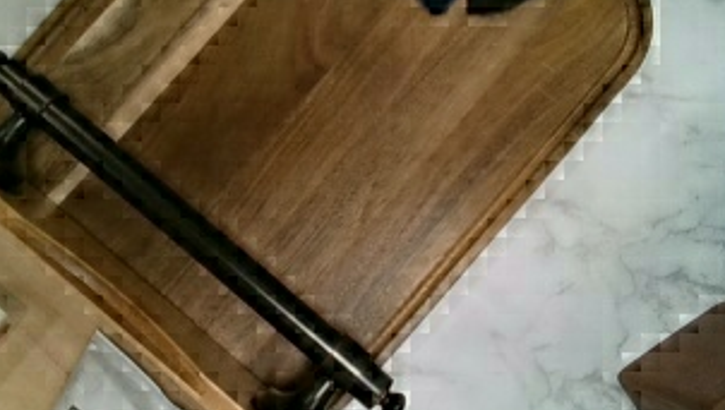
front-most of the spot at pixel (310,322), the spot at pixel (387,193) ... spot at pixel (310,322)
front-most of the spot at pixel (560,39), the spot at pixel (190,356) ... spot at pixel (190,356)
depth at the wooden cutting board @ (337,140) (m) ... 0.48
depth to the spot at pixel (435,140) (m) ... 0.47
